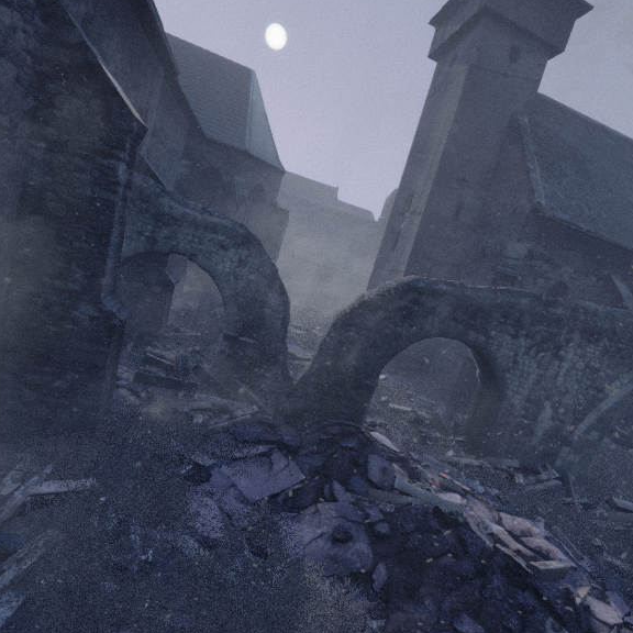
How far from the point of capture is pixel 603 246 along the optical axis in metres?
12.3

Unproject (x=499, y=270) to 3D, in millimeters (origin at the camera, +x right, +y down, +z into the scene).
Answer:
(5750, -1450, 10860)

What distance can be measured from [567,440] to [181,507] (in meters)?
8.87

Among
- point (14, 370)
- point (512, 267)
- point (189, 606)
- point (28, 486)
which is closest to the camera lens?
point (189, 606)

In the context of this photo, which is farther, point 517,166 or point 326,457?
point 517,166

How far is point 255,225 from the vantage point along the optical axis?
1913cm

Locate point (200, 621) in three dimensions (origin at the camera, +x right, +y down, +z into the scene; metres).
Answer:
(-1.06, 2.80, 3.38)

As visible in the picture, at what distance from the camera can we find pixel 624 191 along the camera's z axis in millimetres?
13904

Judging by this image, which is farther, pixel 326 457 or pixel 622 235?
pixel 622 235

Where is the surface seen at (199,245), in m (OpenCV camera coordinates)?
(-2.57, -1.57, 7.73)

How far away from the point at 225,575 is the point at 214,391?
4250 mm

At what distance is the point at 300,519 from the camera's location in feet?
16.6

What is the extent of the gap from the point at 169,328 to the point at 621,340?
39.5 feet

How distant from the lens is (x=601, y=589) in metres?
5.67

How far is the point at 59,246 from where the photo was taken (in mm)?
4833

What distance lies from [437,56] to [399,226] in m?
8.01

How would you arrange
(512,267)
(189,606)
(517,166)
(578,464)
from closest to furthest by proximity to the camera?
(189,606), (578,464), (512,267), (517,166)

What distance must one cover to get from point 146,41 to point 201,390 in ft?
24.6

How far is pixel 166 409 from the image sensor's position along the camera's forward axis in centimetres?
646

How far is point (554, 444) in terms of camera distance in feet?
28.3

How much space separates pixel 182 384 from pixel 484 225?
476 inches

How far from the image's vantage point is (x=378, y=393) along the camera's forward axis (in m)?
10.8
